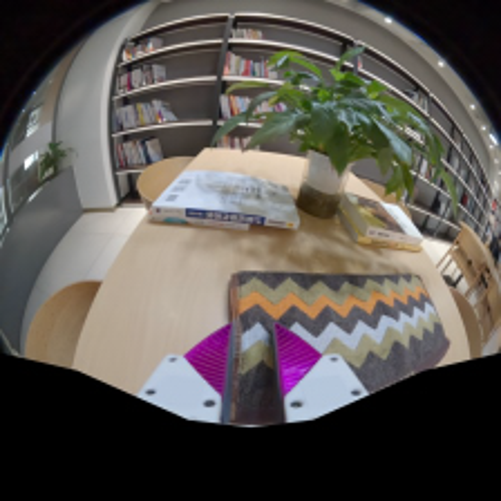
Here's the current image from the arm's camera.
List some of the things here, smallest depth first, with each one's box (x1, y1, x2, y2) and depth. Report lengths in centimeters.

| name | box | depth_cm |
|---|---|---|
| thick white book | [150, 170, 300, 228] | 34.4 |
| yellow book | [338, 208, 423, 253] | 37.1 |
| wooden chair | [136, 157, 192, 210] | 64.2 |
| wooden chair | [360, 179, 412, 219] | 79.5 |

